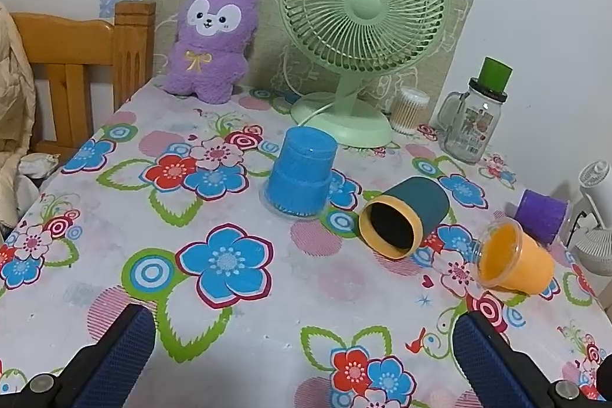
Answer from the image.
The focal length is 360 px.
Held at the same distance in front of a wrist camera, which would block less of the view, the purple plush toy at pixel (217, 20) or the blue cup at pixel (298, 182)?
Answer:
the blue cup
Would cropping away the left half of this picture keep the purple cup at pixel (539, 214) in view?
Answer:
yes
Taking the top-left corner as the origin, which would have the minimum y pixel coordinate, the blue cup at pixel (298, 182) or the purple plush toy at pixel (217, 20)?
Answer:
the purple plush toy
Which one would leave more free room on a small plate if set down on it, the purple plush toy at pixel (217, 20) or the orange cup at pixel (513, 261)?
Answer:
the orange cup
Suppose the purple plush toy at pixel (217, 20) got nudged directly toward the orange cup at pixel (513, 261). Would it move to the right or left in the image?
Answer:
right
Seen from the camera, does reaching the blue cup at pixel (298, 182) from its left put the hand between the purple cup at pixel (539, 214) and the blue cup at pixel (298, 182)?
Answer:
no
